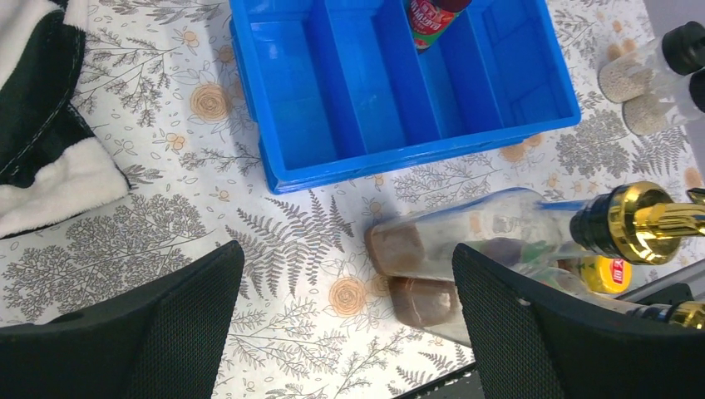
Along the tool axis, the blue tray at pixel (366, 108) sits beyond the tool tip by 25.8 cm.
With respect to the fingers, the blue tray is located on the right.
